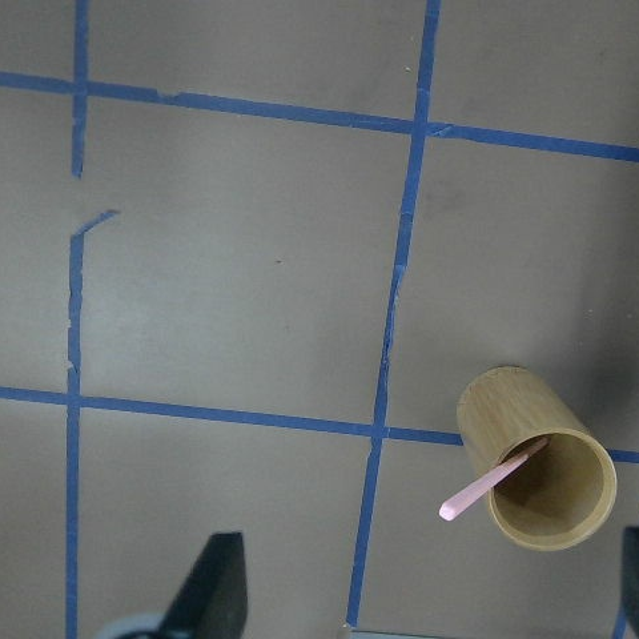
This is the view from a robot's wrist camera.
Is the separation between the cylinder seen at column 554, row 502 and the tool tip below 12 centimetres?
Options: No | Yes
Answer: No
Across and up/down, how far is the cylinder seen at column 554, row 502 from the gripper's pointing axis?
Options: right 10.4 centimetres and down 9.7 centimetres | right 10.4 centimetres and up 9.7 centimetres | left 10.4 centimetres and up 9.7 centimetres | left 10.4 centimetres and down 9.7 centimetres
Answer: right 10.4 centimetres and down 9.7 centimetres
